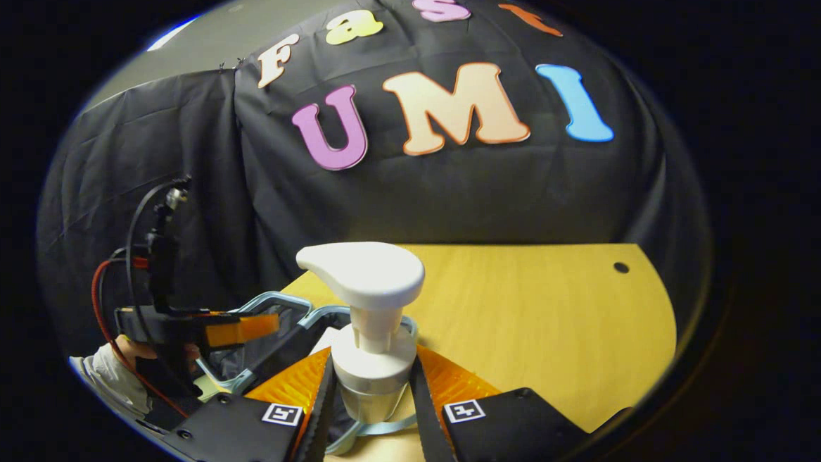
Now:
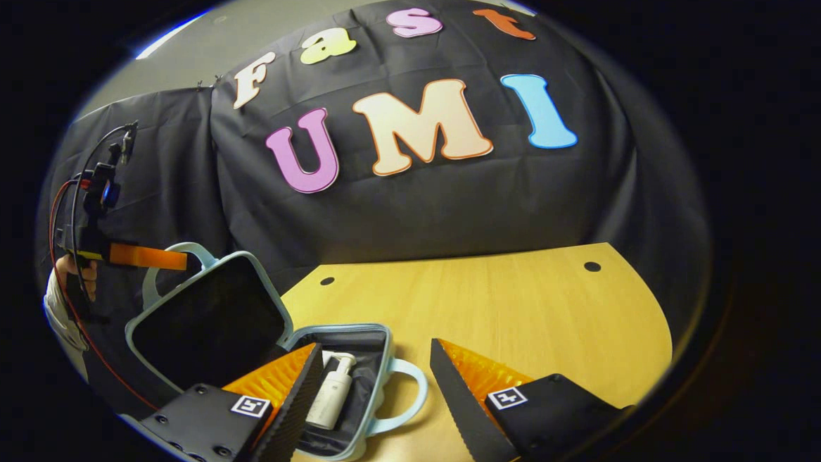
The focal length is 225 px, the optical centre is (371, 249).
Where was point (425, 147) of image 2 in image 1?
[460, 128]
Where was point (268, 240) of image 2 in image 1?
[292, 216]
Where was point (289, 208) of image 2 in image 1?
[315, 185]
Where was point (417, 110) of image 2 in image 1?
[451, 90]
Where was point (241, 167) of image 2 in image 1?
[266, 144]
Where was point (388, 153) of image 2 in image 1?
[420, 132]
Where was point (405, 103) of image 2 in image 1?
[438, 83]
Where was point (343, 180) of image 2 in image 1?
[372, 158]
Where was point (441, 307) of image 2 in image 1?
[467, 295]
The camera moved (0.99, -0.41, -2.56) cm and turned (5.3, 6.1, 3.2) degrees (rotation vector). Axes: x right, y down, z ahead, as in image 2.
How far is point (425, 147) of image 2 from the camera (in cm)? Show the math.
In image 1: (460, 128)
Lens distortion: too large to triangulate
Depth by eye ≈ 62.2 cm
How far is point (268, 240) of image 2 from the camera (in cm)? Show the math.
In image 1: (292, 216)
Lens distortion: too large to triangulate
Depth by eye ≈ 100.9 cm
